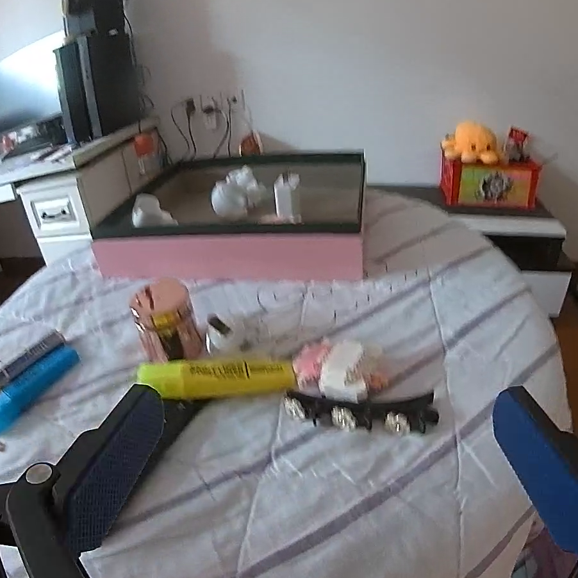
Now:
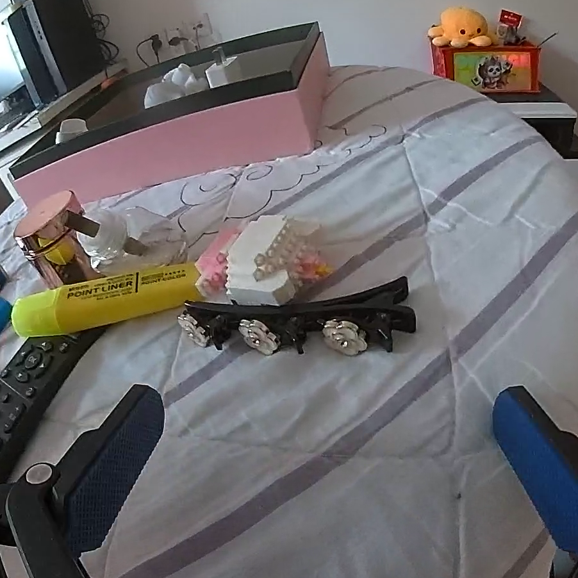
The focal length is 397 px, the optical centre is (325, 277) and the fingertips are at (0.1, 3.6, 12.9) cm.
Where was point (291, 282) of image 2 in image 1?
[366, 388]
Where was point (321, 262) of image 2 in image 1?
[382, 376]
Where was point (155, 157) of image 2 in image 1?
[233, 260]
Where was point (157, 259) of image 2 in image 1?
[257, 354]
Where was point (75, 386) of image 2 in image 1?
[195, 437]
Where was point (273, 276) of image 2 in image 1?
[355, 383]
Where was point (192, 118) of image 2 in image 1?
[274, 239]
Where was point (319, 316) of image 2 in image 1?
[382, 410]
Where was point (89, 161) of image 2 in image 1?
[172, 249]
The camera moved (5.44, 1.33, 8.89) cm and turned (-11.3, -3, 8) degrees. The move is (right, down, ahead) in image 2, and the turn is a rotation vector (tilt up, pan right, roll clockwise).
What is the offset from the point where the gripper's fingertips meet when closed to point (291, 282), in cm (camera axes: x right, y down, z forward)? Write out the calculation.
In image 1: (366, 388)
Lens distortion: small
With the camera's turn undone = (366, 388) rotated by (11.3, 3, -8) degrees = (395, 300)
Disparity in x = 395 - 291 = 104 px
Pixels from centre = 395 - 325 = 70 px
Depth = (focal length · move right - pixels from centre · move ahead) / disparity = (397 · 5.44 - 70 · 8.89) / 104 = (2159.68 - 622.3) / 104 = 1537.38 / 104 = 14.8 cm
Right of the camera = (x - centre x) · depth / focal length = (291 - 325) · 14.8 / 397 = -1.3 cm
Down from the camera = (y - centre y) · depth / focal length = (282 - 277) · 14.8 / 397 = 0.2 cm
From the fingertips = (right, down, depth) - fingertips = (-1.3, 0.2, 14.8) - (0.1, 3.6, 12.9) = (-1.4, -3.4, 1.9) cm
Would the fingertips close on that exact spot? no
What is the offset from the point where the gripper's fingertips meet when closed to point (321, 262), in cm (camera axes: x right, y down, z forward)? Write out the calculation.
In image 1: (382, 376)
Lens distortion: small
With the camera's turn undone = (382, 376) rotated by (11.3, 3, -8) degrees = (409, 286)
Disparity in x = 409 - 321 = 88 px
Pixels from centre = 409 - 325 = 84 px
Depth = (focal length · move right - pixels from centre · move ahead) / disparity = (397 · 5.44 - 84 · 8.89) / 88 = (2159.68 - 746.76) / 88 = 1412.92 / 88 = 16.1 cm
Right of the camera = (x - centre x) · depth / focal length = (321 - 325) · 16.1 / 397 = -0.2 cm
Down from the camera = (y - centre y) · depth / focal length = (262 - 277) · 16.1 / 397 = -0.6 cm
From the fingertips = (right, down, depth) - fingertips = (-0.2, -0.6, 16.1) - (0.1, 3.6, 12.9) = (-0.3, -4.2, 3.2) cm
Would the fingertips close on that exact spot? no
